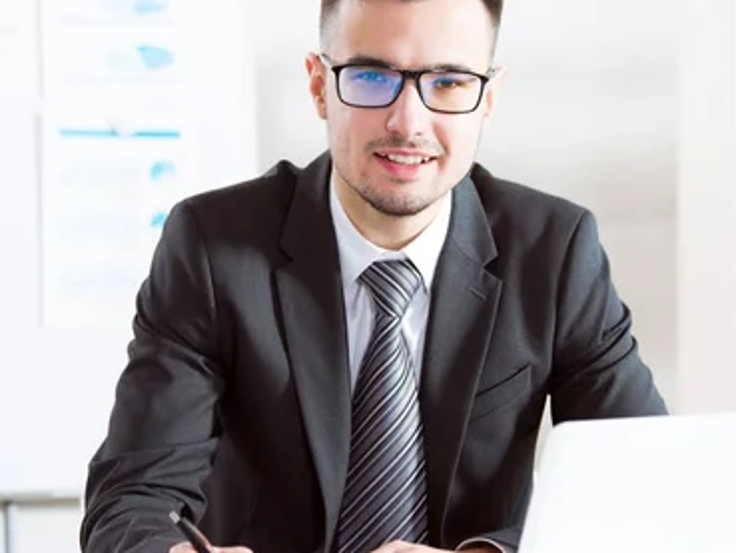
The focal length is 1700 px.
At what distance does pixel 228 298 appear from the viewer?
6.35ft

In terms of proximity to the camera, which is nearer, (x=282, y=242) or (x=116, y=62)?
(x=282, y=242)

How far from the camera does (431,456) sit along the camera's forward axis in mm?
1920

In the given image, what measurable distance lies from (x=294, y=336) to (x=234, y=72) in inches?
48.2

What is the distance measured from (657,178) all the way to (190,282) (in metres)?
1.69

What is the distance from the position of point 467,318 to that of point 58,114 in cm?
130

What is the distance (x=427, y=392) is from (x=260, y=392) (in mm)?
190

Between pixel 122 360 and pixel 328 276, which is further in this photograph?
pixel 122 360

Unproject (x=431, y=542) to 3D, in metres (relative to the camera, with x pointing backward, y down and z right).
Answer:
(-1.94, 0.30, 0.07)

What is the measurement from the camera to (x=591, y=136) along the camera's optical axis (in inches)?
134

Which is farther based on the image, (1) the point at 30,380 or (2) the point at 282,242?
(1) the point at 30,380

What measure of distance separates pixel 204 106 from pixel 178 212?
1067 millimetres

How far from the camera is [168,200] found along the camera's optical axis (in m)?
3.05

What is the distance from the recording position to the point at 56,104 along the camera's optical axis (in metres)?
3.02

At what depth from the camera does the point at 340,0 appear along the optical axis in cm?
193

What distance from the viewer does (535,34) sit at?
3.36m

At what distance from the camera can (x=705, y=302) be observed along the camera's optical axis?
3167mm

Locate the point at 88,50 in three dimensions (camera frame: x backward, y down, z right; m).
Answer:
(-3.02, -0.40, -0.50)

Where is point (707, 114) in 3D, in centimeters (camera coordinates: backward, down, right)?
(-315, -30, 63)

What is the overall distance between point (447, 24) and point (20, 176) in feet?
4.42

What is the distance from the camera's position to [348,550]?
75.9 inches
